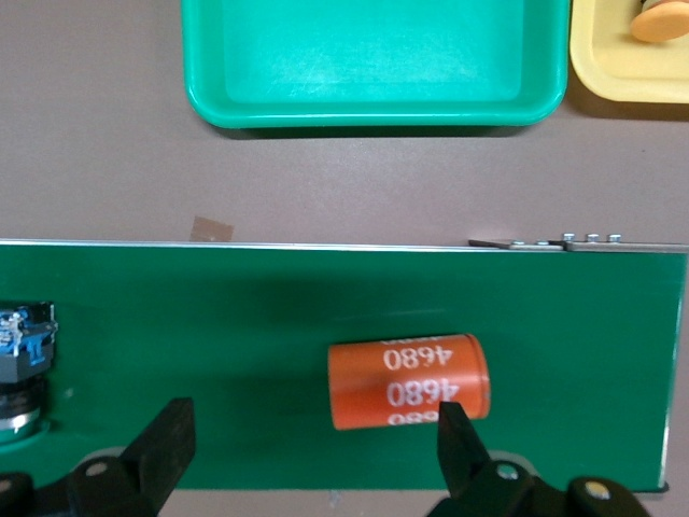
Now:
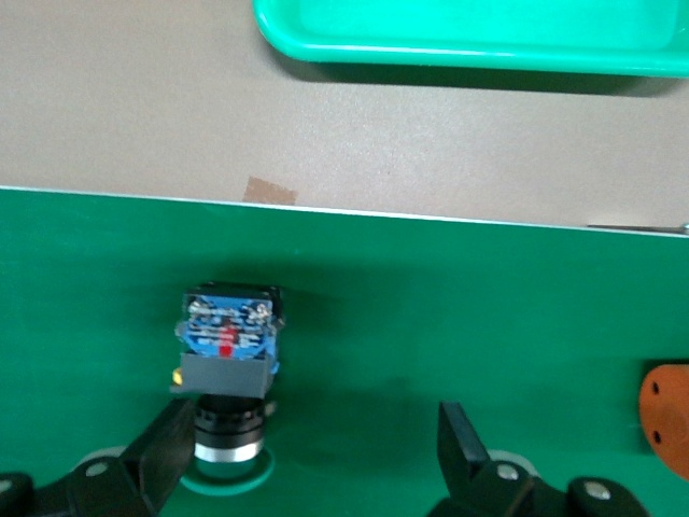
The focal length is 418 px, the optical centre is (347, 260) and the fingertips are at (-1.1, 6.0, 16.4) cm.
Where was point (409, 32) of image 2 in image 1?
[313, 97]
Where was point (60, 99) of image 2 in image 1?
[42, 164]
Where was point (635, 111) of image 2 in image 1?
[498, 148]
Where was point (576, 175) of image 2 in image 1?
[455, 200]
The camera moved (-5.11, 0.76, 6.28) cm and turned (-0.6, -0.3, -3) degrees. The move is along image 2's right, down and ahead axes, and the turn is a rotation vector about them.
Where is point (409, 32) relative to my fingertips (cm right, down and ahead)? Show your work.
Match in image 1: (313, 97)
Lens distortion: small
With the camera's turn undone = (313, 97) rotated by (0.6, 0.3, 3) degrees = (324, 90)
Parallax in x = 324 - 409 = -85 px
Pixels from centre = 324 - 347 = -23 px
Depth = (focal length × move right - pixels from centre × move ahead) / parallax = (418 × (-5.11) - (-23) × 6.28) / (-85) = (-2135.98 - (-144.44)) / (-85) = -1991.54 / (-85) = 23.4 cm
Right of the camera = (x - centre x) × depth / focal length = (409 - 347) × 23.4 / 418 = 3.5 cm
Down from the camera = (y - centre y) × depth / focal length = (32 - 260) × 23.4 / 418 = -12.8 cm
Offset = (right, down, depth) - fingertips = (3.5, -12.8, 23.4) - (-1.1, 6.0, 16.4) = (4.6, -18.8, 7.0) cm
Would closing now pinch that exact spot? no
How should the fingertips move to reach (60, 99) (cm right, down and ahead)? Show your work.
Match in image 1: (42, 164)
Lens distortion: small
With the camera's turn undone = (42, 164) rotated by (0.6, 0.3, 3) degrees = (50, 144)
Parallax in y = 144 - 99 = 45 px
Pixels from centre = 144 - 260 = -116 px
Depth = (focal length × move down - pixels from centre × move ahead) / parallax = (418 × 0.76 - (-116) × 6.28) / 45 = (317.68 - (-728.48)) / 45 = 1046.16 / 45 = 23.2 cm
Right of the camera ≈ -16.1 cm
Down from the camera ≈ -9.1 cm
Offset = (right, down, depth) - fingertips = (-16.1, -9.1, 23.2) - (-1.1, 6.0, 16.4) = (-15.0, -15.1, 6.8) cm
Would closing now pinch that exact spot? no
